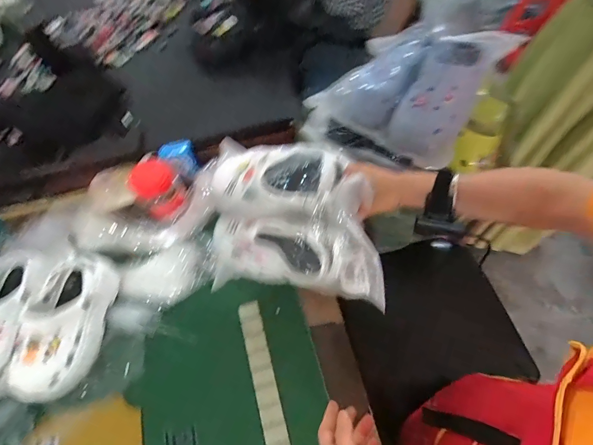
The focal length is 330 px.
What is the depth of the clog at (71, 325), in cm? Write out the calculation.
Endpoints: (41, 252), (41, 404)
Real size ≈ 28.1 cm
Size in pixels = 404 − 252 = 152 px
Depth = focal length × real size / size in pixels = 330 × 28.1 / 152 = 61.0 cm
